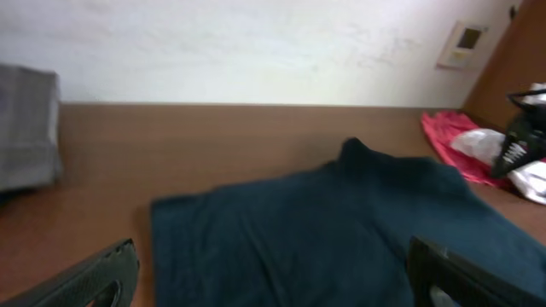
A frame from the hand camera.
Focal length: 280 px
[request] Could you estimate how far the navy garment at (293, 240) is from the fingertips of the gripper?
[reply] roughly 9.5 in
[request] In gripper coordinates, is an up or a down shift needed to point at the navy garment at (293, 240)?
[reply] down
